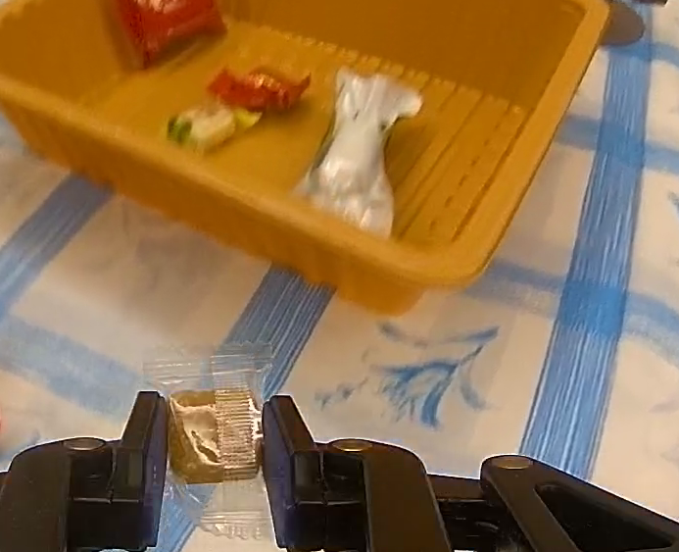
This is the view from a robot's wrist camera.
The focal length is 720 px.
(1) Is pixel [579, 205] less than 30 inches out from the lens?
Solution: yes
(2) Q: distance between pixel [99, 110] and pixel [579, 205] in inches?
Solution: about 10.0 inches
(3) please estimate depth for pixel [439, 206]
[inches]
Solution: about 12.8 inches
